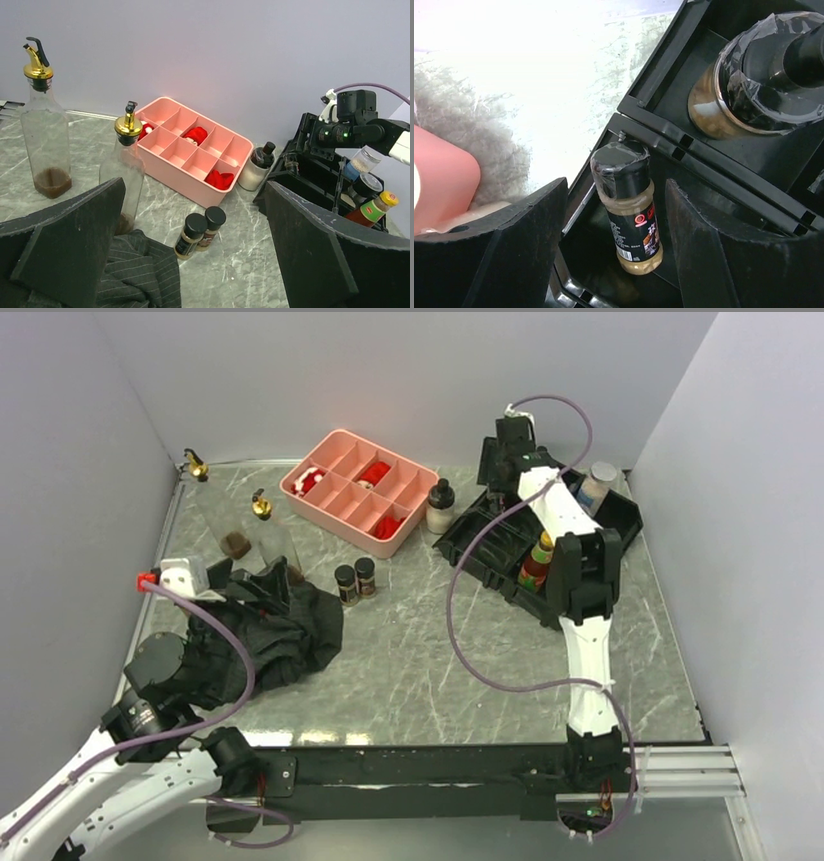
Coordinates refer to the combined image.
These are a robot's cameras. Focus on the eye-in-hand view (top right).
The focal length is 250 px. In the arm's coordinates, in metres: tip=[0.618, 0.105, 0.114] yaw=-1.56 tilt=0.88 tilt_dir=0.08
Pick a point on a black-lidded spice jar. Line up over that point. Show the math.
Black-lidded spice jar: pixel (628, 211)
Going straight down, the gripper lands at: (617, 181)
Offset right in the picture ≈ 0.007 m
Offset up in the picture ≈ -0.022 m
Picture right, in the arm's axes = (cos(yaw), sin(yaw)) = (cos(-1.56), sin(-1.56)) = (0.011, -1.000)
Picture up, in the arm's axes = (-sin(yaw), cos(yaw)) = (1.000, 0.011)
Move = offset right × picture right + offset up × picture up = 0.007 × (0.011, -1.000) + (-0.022) × (1.000, 0.011) = (-0.022, -0.007) m
Goal = tip + move = (0.618, 0.105) + (-0.022, -0.007) = (0.596, 0.098) m
Length of the move = √((-0.022)² + (-0.007)²) = 0.023 m
Already lined up (within 0.02 m)? 0.023 ≥ 0.02, so no
